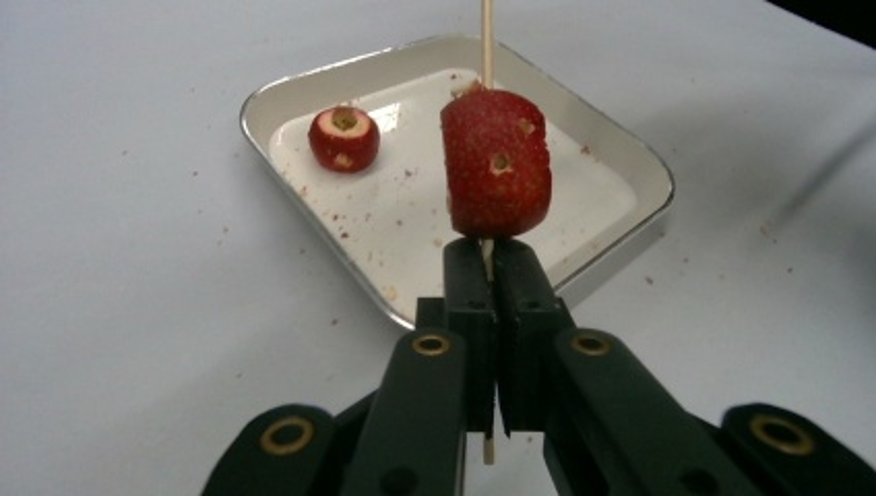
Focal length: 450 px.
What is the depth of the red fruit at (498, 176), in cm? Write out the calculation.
True span ≈ 2.7 cm
Edge pixels: (490, 90), (504, 236)
Span in the image = √((504 - 490)² + (236 - 90)²) = 147 px
Depth = focal length · true span / span in the image = 450 · 2.7 / 147 = 8.3 cm
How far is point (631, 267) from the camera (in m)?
0.187
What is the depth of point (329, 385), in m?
0.140
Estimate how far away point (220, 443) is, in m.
0.126
